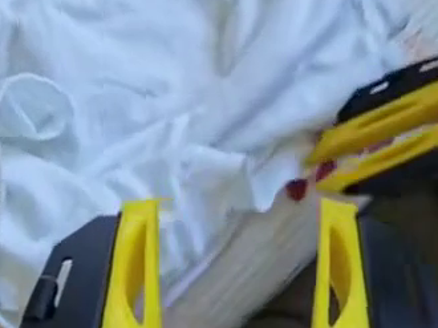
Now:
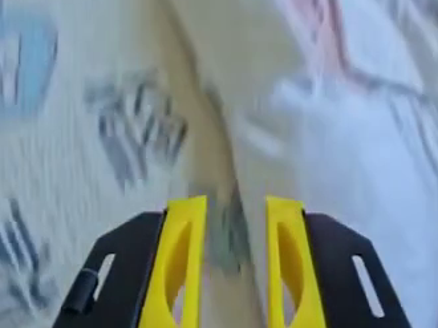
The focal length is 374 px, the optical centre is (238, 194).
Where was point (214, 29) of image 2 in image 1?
out of view
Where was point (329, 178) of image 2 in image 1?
out of view
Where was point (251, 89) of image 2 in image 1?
out of view
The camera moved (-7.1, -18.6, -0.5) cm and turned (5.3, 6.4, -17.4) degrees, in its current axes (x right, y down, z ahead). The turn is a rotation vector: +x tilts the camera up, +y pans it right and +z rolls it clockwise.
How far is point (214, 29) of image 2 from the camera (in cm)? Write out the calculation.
Same point in image 1: out of view, so can't triangulate
Estimated depth ≈ 30.5 cm
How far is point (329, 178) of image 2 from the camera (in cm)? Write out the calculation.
Same point in image 1: out of view, so can't triangulate
Estimated depth ≈ 34.3 cm
